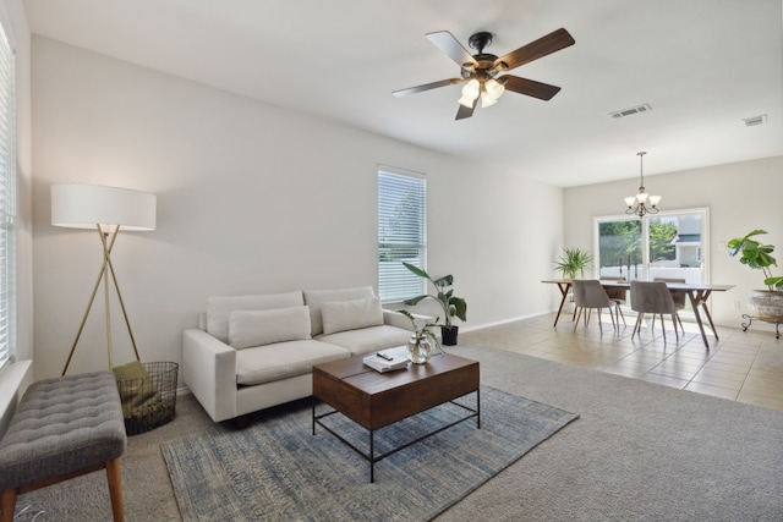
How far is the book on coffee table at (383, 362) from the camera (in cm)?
235.5
